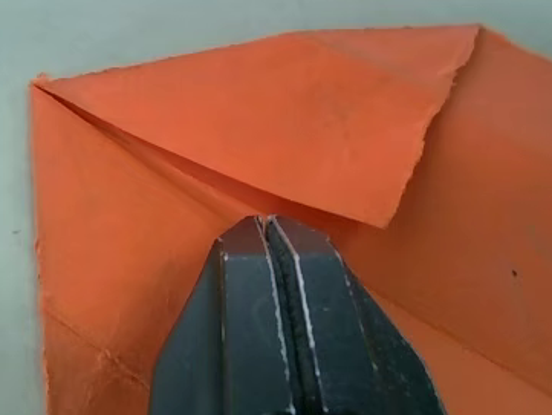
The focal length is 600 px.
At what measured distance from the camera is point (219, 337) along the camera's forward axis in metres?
0.065

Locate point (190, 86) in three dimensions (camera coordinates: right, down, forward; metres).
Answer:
(-0.017, -0.025, 0.121)

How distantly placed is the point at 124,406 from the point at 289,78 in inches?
2.82

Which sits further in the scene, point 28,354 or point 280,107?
point 280,107

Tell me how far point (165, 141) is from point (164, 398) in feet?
0.189

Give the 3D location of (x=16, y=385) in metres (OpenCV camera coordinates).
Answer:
(-0.036, 0.025, 0.081)

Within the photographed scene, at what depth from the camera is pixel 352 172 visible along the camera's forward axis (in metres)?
0.111

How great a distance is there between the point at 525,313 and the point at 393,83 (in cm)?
5.0

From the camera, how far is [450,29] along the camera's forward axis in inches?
5.86

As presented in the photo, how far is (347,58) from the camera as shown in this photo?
0.417 ft

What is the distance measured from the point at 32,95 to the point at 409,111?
7.2 cm

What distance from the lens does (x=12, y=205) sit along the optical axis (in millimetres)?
98

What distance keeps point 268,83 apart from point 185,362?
0.072 m

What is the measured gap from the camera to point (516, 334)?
104 mm

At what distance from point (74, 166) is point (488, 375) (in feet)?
0.255

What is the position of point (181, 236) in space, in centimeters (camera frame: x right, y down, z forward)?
(-1.6, 0.5, 9.7)

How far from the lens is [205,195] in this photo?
0.340 ft

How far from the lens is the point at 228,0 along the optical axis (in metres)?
0.147

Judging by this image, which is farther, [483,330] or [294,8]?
[294,8]

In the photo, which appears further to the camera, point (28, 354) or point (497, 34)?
point (497, 34)

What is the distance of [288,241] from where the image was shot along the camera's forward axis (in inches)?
3.04
